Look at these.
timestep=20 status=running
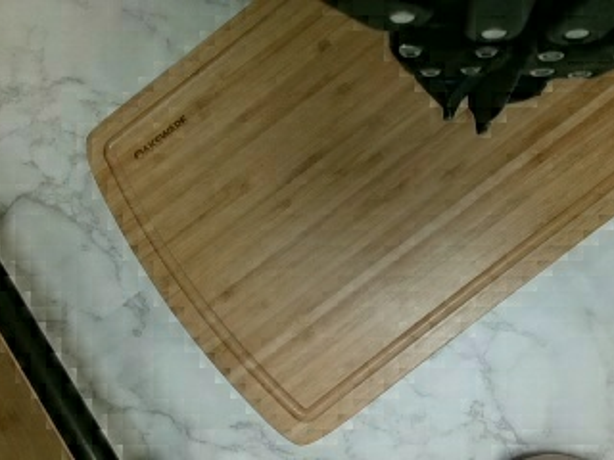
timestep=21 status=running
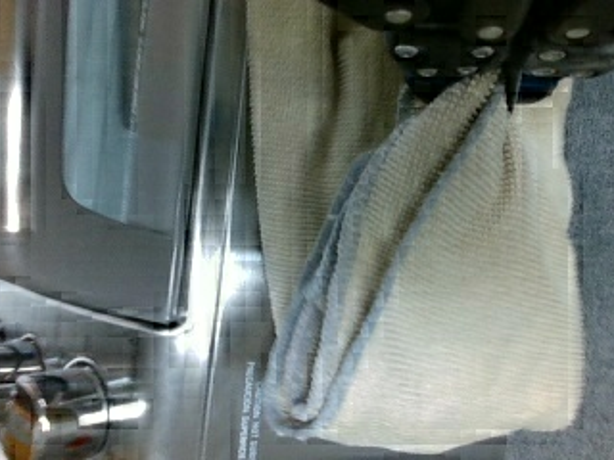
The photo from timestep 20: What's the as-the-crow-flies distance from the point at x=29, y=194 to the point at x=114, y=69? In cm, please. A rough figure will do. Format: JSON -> {"value_cm": 12}
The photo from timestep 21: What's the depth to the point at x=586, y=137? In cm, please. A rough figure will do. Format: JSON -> {"value_cm": 38}
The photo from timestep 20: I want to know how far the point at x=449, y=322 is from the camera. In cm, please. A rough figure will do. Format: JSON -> {"value_cm": 44}
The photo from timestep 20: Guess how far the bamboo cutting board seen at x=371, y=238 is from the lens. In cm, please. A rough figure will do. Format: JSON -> {"value_cm": 45}
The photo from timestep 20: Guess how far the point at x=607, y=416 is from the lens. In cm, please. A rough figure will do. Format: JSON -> {"value_cm": 42}
